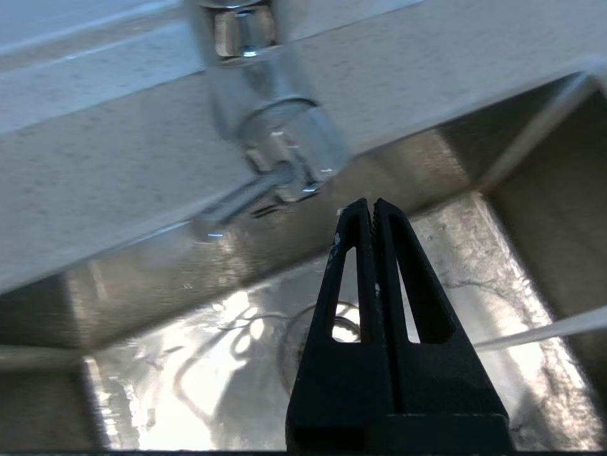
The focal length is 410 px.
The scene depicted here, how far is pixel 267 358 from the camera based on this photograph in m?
0.44

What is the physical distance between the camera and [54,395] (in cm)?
40.0

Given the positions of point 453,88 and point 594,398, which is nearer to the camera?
point 453,88

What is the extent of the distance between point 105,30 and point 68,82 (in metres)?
0.04

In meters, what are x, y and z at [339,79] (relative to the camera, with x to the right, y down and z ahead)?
(0.027, -0.109, 0.302)

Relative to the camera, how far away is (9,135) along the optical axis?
30.4 centimetres

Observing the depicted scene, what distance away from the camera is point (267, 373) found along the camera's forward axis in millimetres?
433

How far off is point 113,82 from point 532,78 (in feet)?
1.02

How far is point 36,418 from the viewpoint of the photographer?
371 millimetres

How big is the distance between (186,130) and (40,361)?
0.26 m

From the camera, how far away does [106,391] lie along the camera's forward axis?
17.34 inches

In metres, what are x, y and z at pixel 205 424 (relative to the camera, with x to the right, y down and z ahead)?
(-0.100, 0.201, 0.425)

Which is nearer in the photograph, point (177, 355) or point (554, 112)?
point (554, 112)

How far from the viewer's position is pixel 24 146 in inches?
11.86

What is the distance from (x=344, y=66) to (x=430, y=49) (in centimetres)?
7.0

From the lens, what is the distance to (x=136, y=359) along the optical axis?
1.471 ft

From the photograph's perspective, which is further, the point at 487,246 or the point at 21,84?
the point at 487,246

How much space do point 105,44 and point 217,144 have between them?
9.5 cm

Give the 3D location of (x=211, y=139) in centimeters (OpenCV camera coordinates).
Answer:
(-6.5, -6.3, 30.0)

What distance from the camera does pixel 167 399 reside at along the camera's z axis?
1.427 feet

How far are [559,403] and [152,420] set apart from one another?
437mm
